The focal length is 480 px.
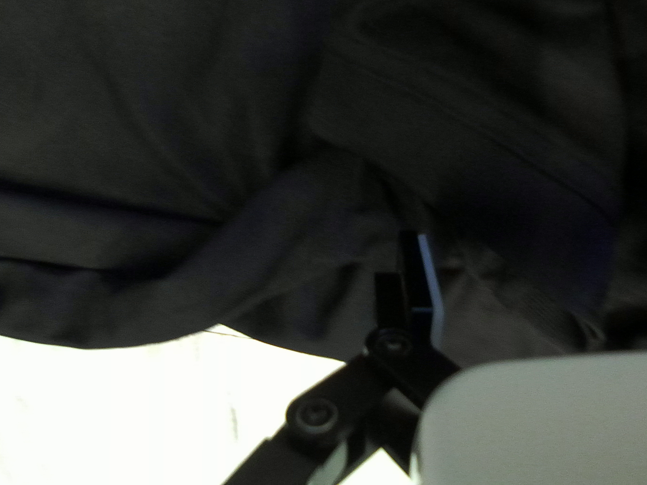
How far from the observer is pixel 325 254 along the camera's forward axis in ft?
0.599

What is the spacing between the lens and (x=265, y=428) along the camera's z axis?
243 mm

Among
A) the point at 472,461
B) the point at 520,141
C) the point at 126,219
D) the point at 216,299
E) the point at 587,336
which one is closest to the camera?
the point at 472,461

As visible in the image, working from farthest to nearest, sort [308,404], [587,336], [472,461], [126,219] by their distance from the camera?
1. [126,219]
2. [587,336]
3. [308,404]
4. [472,461]

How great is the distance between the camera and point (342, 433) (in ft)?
0.294

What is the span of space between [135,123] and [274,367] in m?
0.126

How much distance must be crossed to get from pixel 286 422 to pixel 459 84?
109mm

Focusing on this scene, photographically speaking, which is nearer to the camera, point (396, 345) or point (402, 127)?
point (396, 345)

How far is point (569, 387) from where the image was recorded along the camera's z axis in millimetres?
69

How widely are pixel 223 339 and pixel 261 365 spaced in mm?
22

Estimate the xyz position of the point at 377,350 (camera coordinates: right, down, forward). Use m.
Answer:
(0.011, 0.022, 0.099)

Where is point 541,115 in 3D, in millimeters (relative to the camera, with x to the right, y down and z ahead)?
(66, -39, 144)

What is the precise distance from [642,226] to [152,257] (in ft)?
0.642

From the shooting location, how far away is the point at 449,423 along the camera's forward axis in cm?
6.8

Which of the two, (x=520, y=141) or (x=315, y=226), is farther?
(x=315, y=226)

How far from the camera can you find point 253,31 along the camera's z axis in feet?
0.622

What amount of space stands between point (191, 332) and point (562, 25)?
0.584 ft

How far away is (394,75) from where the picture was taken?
0.491ft

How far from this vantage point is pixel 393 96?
153 millimetres

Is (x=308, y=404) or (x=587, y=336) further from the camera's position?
(x=587, y=336)

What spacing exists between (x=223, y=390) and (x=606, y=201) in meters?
0.190

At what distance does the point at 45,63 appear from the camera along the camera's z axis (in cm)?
22.2

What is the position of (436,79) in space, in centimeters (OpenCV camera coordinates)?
(3.4, -4.9, 14.6)
